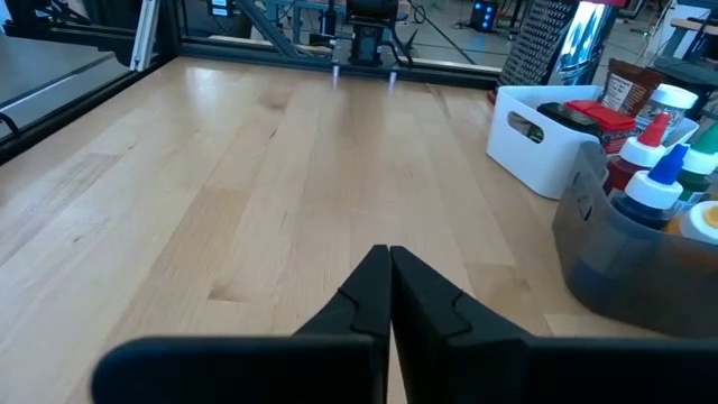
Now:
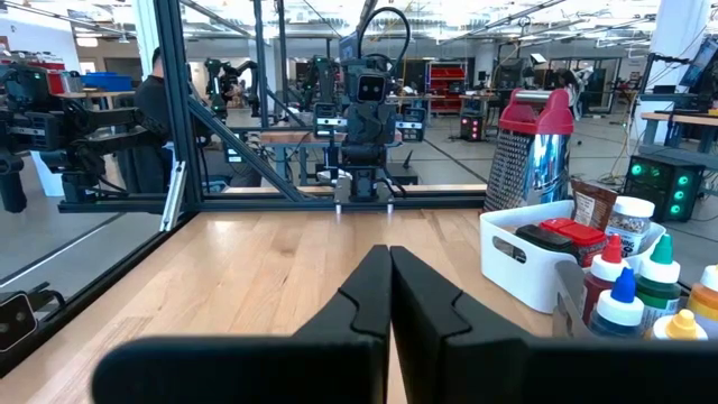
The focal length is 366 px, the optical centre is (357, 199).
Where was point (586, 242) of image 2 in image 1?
[613, 128]
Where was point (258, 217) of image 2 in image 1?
[245, 69]
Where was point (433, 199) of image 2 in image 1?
[442, 73]
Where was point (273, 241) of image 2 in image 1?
[260, 96]
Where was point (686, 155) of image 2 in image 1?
[701, 73]
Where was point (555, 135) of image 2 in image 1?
[602, 6]
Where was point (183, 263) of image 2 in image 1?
[157, 106]
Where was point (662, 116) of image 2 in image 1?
[694, 24]
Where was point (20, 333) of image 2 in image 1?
out of view
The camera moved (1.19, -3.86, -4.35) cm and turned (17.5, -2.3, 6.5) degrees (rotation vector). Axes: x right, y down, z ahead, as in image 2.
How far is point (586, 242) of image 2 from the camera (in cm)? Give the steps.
In image 1: (613, 128)
Lens distortion: small
With the camera's turn undone = (613, 128) rotated by (-17.5, 2.3, -6.5) degrees = (625, 211)
Shift in x = 625 - 586 = 39 px
Pixels from centre = 625 - 357 = 268 px
Depth = (focal length · move right - pixels from centre · move ahead) / shift = (366 · 1.19 - 268 · (-4.35)) / 39 = (435.54 - (-1165.8)) / 39 = 1601.34 / 39 = 41.1 cm
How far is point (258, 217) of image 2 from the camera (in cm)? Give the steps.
In image 1: (245, 69)
Lens distortion: small
With the camera's turn undone = (245, 69) rotated by (-17.5, 2.3, -6.5) degrees = (259, 198)
Shift in y = 198 - 217 = -19 px
Pixels from centre = 198 - 199 = -1 px
Depth = (focal length · move down - pixels from centre · move ahead) / shift = (366 · (-3.86) - (-1) · (-4.35)) / (-19) = (-1412.76 - 4.35) / (-19) = -1417.11 / (-19) = 74.6 cm
